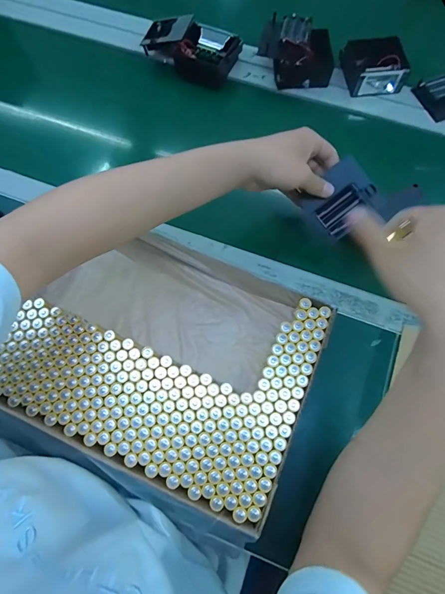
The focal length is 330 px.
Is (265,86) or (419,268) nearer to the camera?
(419,268)

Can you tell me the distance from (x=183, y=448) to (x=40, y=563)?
14.7 cm

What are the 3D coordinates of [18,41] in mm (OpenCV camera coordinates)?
(-409, -511, 656)

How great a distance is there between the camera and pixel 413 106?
0.546 metres

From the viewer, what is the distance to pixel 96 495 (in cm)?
34.4

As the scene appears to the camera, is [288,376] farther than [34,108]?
No

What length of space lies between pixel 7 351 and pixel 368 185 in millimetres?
476

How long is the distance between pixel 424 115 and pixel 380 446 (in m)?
0.535

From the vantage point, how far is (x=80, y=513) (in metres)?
0.302

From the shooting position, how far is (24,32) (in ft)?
2.098

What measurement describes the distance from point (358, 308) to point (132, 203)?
0.312 meters

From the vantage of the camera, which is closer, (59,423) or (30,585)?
(30,585)

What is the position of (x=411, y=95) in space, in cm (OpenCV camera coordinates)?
(31.9, -33.9, 55.2)

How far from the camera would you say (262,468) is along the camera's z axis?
33.6 centimetres

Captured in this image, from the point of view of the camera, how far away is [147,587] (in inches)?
9.31

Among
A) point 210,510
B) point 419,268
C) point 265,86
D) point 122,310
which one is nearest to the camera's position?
point 419,268

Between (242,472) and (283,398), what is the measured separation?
86 mm

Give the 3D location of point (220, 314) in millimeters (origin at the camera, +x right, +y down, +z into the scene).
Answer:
(-2, 23, 431)

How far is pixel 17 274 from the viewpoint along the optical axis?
0.314m

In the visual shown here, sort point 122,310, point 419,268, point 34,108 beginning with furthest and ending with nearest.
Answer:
point 34,108
point 122,310
point 419,268

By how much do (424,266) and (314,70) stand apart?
0.471 meters

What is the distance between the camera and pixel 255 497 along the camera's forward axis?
0.329m

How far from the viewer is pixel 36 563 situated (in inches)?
8.76
